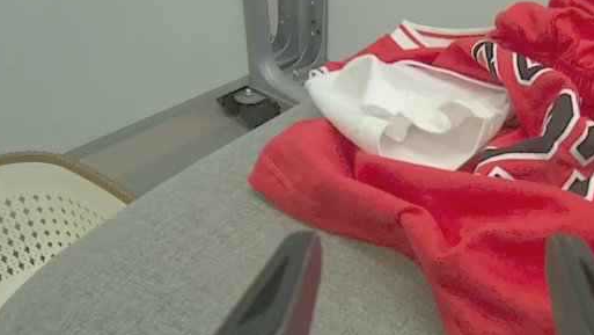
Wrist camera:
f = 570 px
Depth reading at pixel column 504, row 254 in metres?
0.183
Depth reading at pixel column 1, row 15 in metres?
0.654
Depth reading at the garment at column 576, row 158 in metres?
0.231
